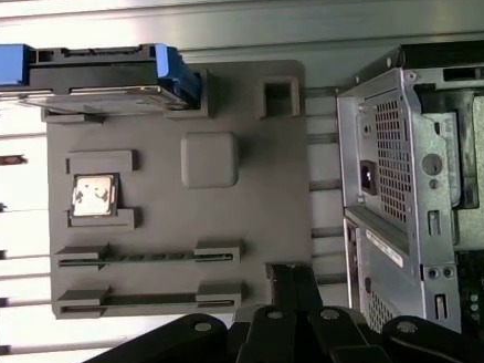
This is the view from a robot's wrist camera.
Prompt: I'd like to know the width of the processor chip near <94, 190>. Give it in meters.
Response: 0.035 metres

